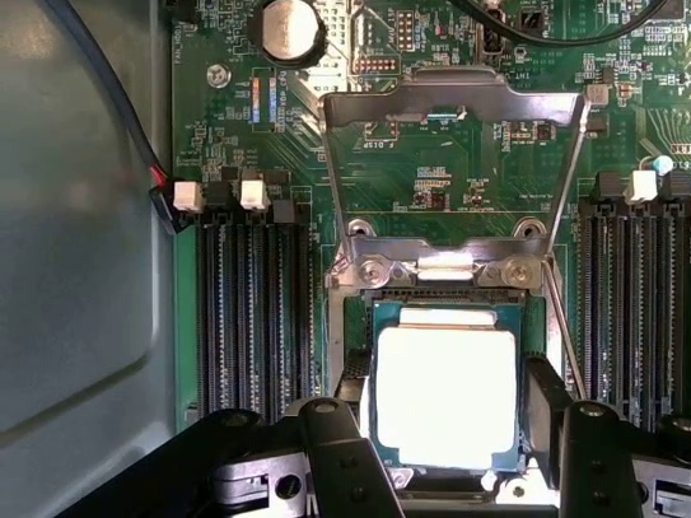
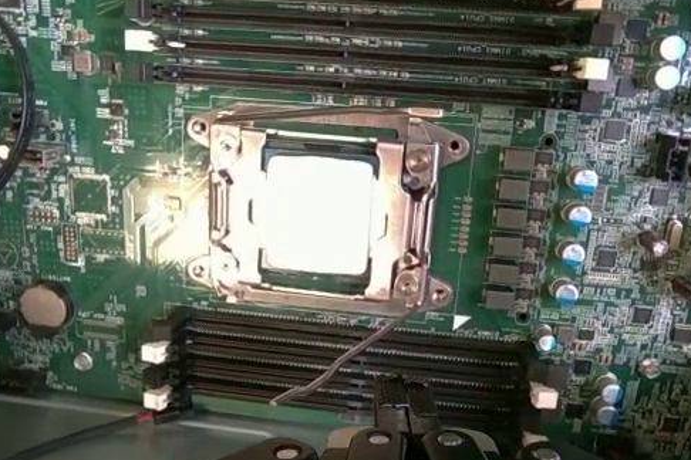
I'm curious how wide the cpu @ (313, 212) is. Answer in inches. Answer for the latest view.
Width-wise, the cpu @ (313, 212) comes in at 1.6 in.
